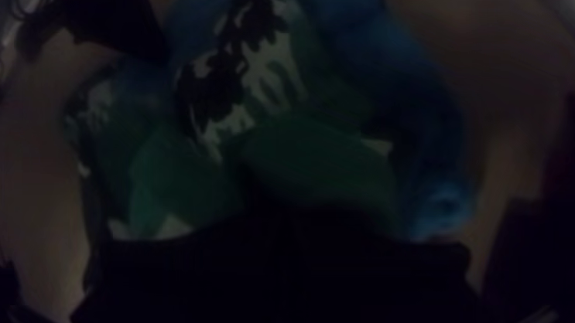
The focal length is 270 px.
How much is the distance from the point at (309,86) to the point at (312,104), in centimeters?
1.0cm.

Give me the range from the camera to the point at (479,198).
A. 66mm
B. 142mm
B.

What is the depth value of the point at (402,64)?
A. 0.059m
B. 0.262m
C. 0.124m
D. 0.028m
C.

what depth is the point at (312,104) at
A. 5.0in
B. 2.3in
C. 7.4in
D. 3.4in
A.

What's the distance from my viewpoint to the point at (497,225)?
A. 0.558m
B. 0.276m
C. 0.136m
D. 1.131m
C.

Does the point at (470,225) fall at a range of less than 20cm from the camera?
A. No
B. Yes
B.

